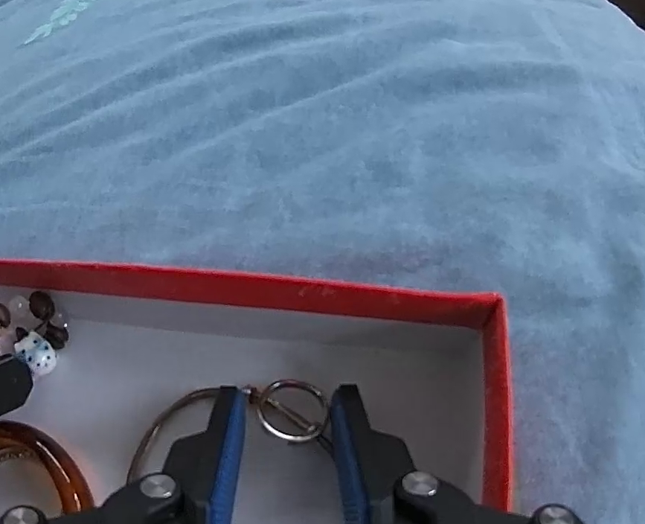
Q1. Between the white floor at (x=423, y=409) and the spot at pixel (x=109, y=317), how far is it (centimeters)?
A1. Approximately 10.7 cm.

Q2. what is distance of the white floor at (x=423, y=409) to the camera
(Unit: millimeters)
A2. Approximately 123 mm.

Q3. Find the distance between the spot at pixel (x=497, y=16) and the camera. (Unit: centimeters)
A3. Approximately 24.7 cm.

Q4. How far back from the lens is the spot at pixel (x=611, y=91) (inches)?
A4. Approximately 8.0 in.

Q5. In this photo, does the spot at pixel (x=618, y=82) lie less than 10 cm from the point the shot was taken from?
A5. Nope.

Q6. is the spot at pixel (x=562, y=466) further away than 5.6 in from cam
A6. Nope.

